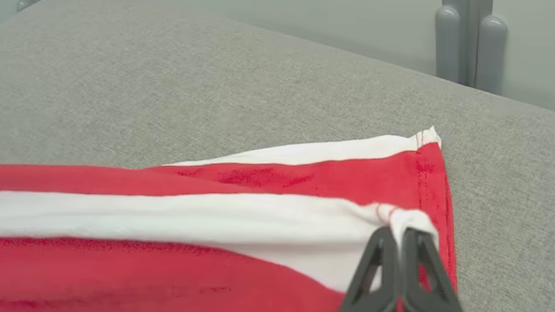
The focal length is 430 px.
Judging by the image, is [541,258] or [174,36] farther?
[174,36]

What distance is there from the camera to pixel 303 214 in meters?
0.228

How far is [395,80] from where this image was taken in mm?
368

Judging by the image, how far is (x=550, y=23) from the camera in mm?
507

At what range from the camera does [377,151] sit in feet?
0.999

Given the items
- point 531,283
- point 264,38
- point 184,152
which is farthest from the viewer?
point 264,38

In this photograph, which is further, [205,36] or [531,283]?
[205,36]

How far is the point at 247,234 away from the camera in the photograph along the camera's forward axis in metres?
0.227

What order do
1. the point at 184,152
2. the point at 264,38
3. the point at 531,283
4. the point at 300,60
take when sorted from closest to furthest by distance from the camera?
the point at 531,283 → the point at 184,152 → the point at 300,60 → the point at 264,38

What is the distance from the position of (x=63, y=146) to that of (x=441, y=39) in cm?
51.5

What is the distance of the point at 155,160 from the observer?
0.366 meters

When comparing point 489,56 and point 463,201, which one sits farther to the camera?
point 489,56

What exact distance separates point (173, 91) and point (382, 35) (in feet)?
1.443

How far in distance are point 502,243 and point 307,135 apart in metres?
0.167

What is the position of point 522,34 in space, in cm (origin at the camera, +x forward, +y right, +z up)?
(54.6, 33.1, 17.1)

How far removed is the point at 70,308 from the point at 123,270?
36mm

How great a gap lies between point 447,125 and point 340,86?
10.3cm

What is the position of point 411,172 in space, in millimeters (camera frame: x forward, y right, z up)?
(283, 90, -10)

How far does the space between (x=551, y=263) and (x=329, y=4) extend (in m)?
0.647

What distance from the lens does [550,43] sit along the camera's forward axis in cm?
52.4

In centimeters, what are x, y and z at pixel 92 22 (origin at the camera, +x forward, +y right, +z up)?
(57.1, -20.8, 15.3)

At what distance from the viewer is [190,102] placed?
0.405 m

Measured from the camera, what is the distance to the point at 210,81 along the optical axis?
1.381 ft
